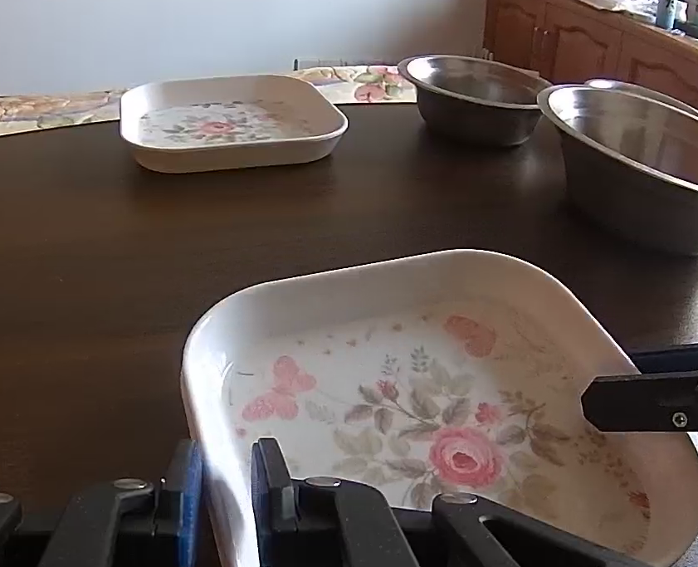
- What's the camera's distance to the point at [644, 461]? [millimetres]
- 181 mm
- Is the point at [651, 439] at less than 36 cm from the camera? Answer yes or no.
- Yes
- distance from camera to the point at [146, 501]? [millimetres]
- 96 mm
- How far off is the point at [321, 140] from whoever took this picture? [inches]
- 14.8 in
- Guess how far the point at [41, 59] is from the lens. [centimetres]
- 178.9 cm
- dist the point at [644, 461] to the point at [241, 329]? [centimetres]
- 14.3 cm
